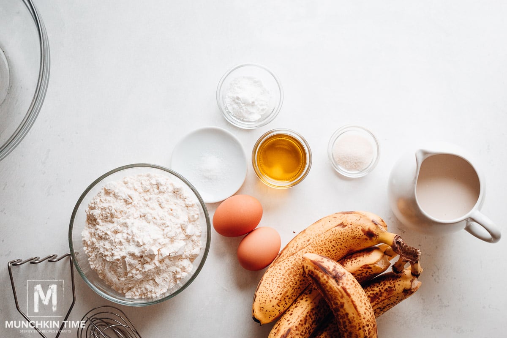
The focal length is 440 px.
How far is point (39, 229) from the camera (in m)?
0.528
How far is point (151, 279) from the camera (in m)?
0.477
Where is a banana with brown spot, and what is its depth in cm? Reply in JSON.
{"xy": [326, 244], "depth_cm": 46.7}
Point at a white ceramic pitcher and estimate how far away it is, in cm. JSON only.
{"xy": [413, 201], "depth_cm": 45.4}
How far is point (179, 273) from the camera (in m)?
0.480
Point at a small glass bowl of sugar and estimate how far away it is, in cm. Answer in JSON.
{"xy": [249, 96], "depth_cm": 51.6}
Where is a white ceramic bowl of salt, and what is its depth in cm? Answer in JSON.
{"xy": [211, 162], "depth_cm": 52.5}
